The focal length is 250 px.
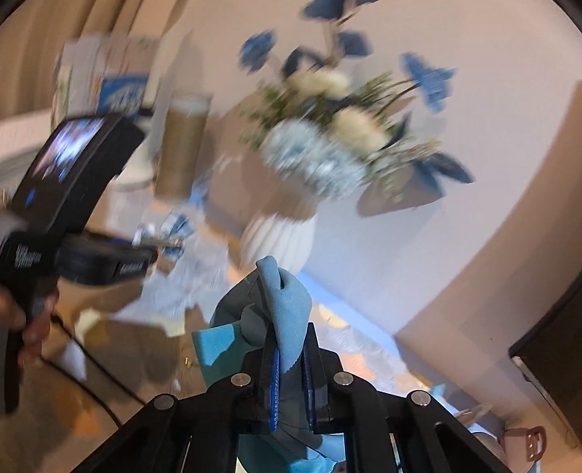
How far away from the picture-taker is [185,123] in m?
0.33

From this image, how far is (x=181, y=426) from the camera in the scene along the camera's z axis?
0.179 ft

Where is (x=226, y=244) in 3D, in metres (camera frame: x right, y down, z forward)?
(-0.098, 0.011, 0.369)

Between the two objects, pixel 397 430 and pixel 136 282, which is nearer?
pixel 397 430

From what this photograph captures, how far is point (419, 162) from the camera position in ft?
0.84

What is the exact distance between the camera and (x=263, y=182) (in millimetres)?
385

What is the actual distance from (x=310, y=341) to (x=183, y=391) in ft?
0.53

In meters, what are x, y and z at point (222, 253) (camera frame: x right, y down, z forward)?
(-0.097, 0.023, 0.345)

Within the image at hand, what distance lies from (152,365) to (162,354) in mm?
16

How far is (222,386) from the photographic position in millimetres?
70

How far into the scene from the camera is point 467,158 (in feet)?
0.77

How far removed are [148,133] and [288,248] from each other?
387mm

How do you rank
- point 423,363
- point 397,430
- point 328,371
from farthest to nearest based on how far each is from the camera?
point 423,363, point 328,371, point 397,430

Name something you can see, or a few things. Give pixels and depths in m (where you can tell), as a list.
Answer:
- bow (171, 234)
- teal blue cloth (284, 303): 0.106 m

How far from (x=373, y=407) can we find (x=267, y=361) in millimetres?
44

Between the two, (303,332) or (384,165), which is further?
(384,165)

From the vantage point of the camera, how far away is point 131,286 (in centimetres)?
24.2

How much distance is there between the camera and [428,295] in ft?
1.01
